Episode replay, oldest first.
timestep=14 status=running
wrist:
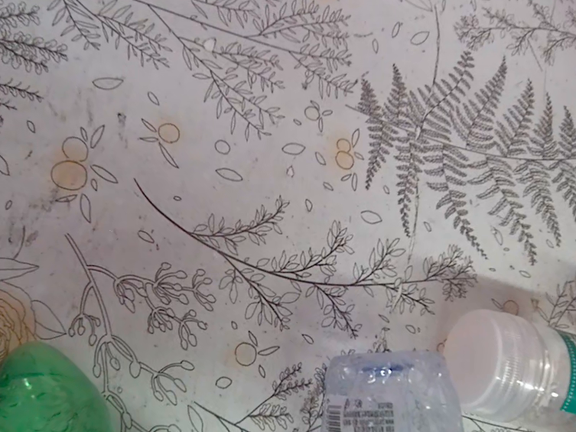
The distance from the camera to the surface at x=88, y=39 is 21.1 centimetres.
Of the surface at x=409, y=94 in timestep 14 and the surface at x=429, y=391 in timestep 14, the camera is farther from the surface at x=409, y=94 in timestep 14.
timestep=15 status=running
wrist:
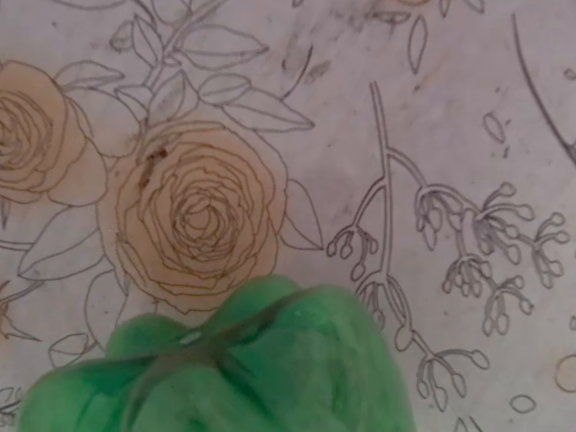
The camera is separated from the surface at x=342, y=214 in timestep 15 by 11.5 centimetres.
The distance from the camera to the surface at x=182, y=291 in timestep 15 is 11.3 centimetres.
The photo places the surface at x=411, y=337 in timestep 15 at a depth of 11.8 centimetres.
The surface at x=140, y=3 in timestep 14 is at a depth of 22.2 centimetres.
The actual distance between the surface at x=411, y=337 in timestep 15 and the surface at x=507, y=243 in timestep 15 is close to 3.0 centimetres.
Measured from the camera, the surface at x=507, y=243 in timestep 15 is 11.9 centimetres away.
